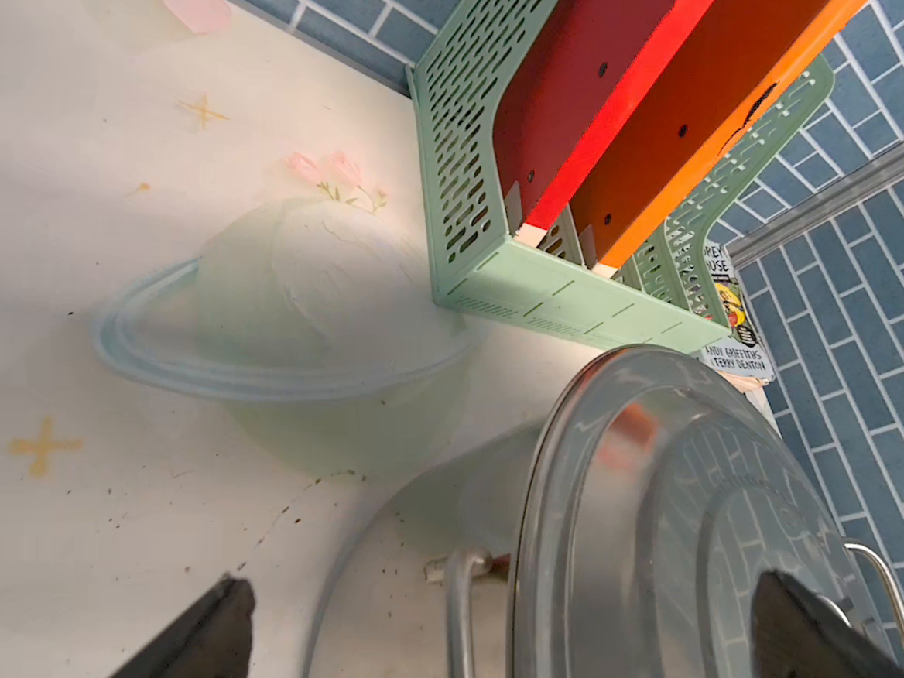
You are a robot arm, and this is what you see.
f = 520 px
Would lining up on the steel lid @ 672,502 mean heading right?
Yes
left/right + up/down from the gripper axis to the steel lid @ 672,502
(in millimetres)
60 mm to the right, 59 mm down
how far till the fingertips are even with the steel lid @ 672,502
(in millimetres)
71 mm
